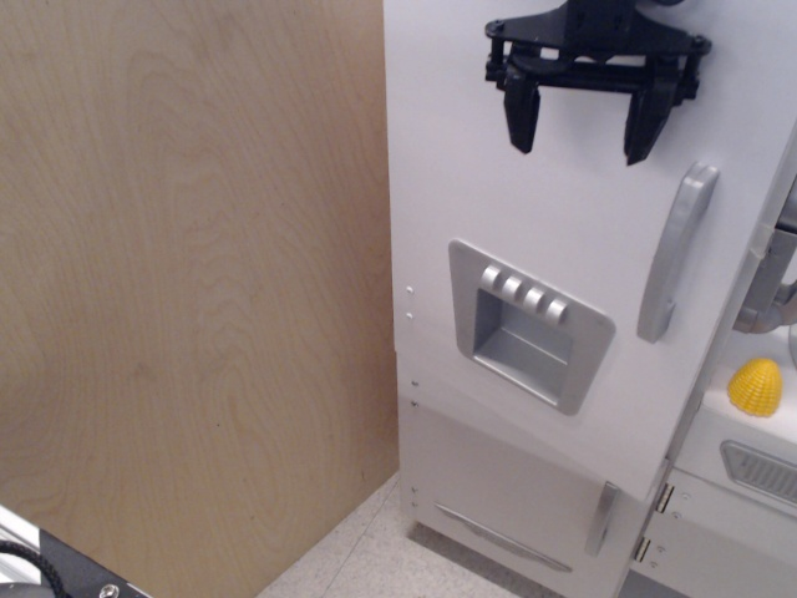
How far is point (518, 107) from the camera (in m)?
0.380
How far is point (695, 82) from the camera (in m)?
0.359
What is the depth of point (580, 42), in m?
0.348
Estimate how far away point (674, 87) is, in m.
0.354
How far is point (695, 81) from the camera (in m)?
0.360
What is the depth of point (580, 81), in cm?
37.1
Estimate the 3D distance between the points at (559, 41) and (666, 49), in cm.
4.8
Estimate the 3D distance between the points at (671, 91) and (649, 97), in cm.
1.0
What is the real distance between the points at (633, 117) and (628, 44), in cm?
5.5
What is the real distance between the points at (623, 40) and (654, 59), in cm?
3.7
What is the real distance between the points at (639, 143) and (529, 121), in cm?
5.6
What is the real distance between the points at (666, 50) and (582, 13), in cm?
4.4
